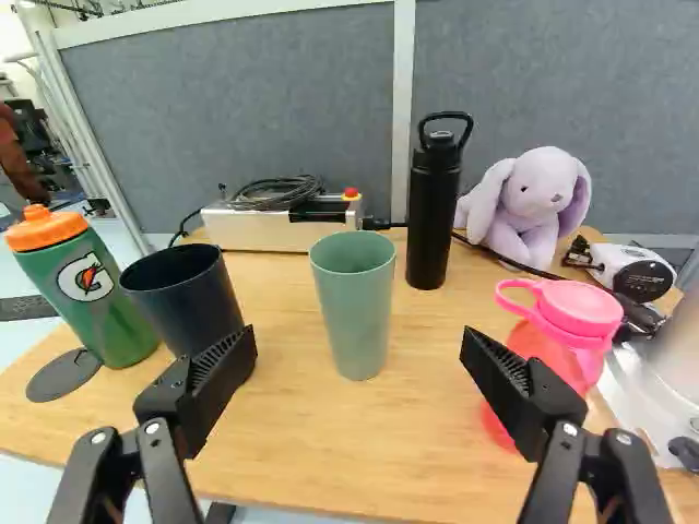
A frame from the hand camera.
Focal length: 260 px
the red button at <351, 193> depth value ... 574 mm
deeper object, the dark cup at <191, 300> vs the purple plush bunny at <541, 191> ... The purple plush bunny
point-to-point distance the black bottle at <433, 206>–the wooden table at <294, 438> ... 329 mm
the grey partition at <240, 119> depth value ... 617 mm
dist the dark cup at <191, 300> to the green bottle at <93, 294> ... 155 mm
the flat dark disc at <61, 374> depth value ... 326 mm
distant one of the wooden table at <294, 438>, the white box at <257, 229> ... The white box
